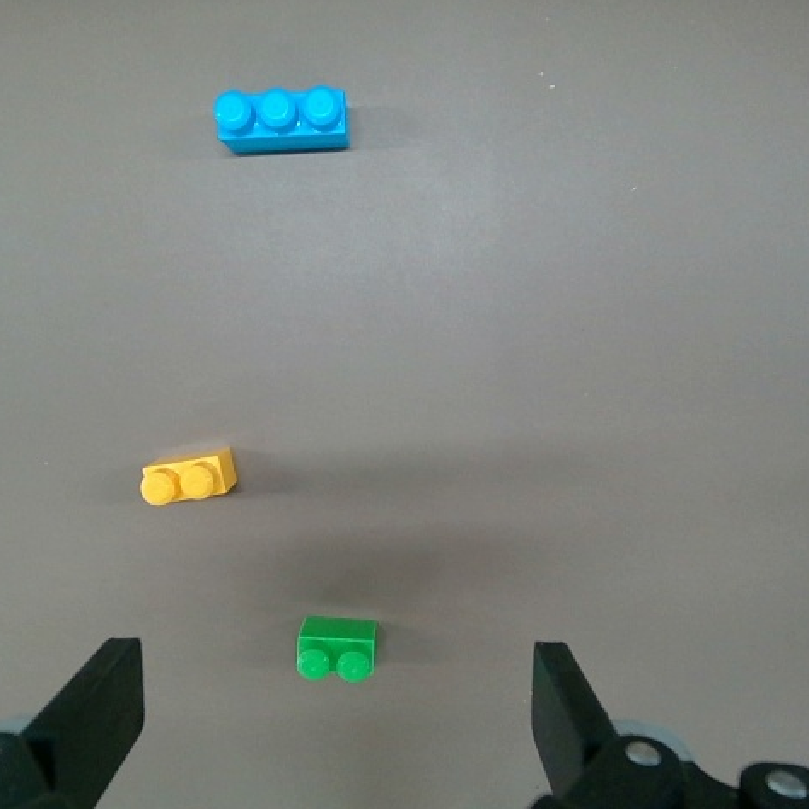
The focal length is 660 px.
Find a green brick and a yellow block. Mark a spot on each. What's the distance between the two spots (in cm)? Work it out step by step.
Green brick: pixel (340, 646), depth ≈ 53.3 cm
Yellow block: pixel (190, 477), depth ≈ 50.8 cm
Gap in the image plane ≈ 18.0 cm
Depth gap = 53.3 − 50.8 = 2.5 cm
Total distance = √(gap in the image plane² + depth gap²) = √(18.0² + 2.5²) = 18.2 cm
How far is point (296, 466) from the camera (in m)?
0.55
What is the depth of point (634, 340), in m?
0.54
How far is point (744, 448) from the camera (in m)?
0.55
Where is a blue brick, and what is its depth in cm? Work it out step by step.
Pixel: (277, 118)
Edges: (217, 123), (347, 117)
Span in the image = √((347 − 217)² + (123 − 117)²) = 130 px
Physical span ≈ 9.4 cm
Distance = focal length × physical span / span in the image = 660 × 9.4 / 130 = 47.7 cm
